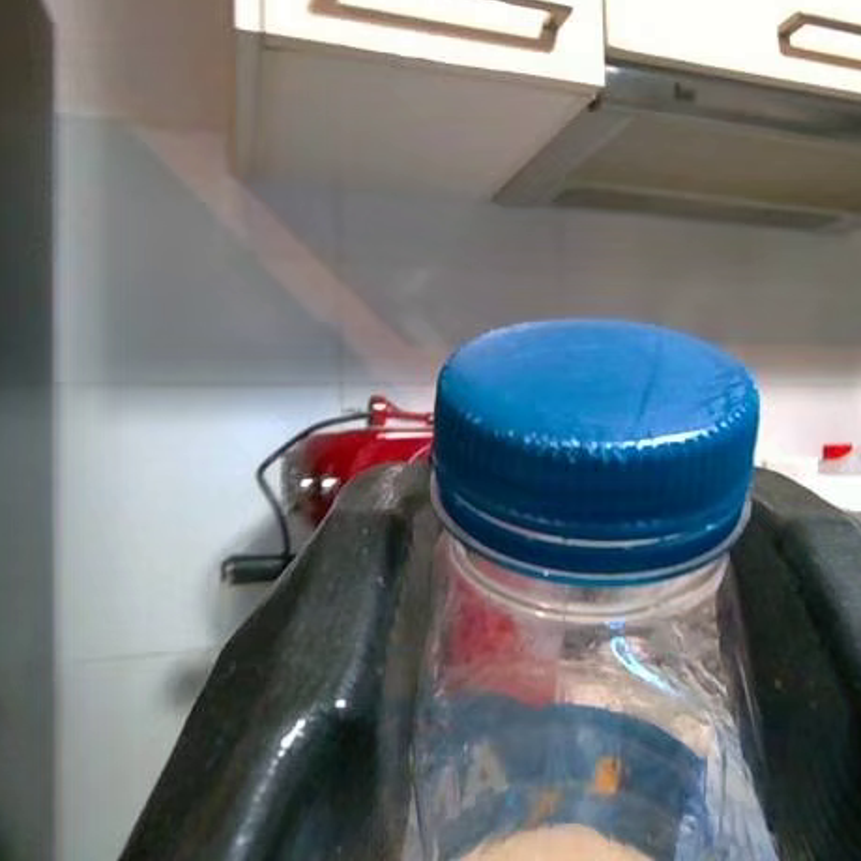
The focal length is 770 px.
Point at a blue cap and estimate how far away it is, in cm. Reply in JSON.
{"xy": [594, 440], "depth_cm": 6.1}
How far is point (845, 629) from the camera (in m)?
0.062
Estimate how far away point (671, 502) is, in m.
0.061
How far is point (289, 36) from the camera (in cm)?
52.6
